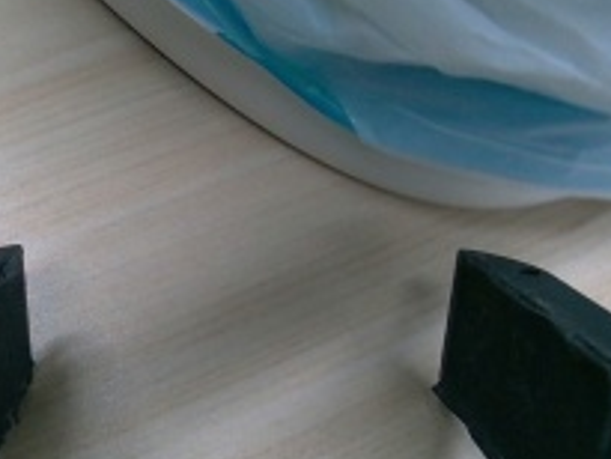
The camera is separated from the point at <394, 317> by 16cm.
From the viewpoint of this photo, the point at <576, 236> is 19cm away.
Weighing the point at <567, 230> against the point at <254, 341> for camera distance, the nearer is the point at <254, 341>.
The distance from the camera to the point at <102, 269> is 15cm.
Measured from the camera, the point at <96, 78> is 17cm away.
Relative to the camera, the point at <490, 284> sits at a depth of 10cm.
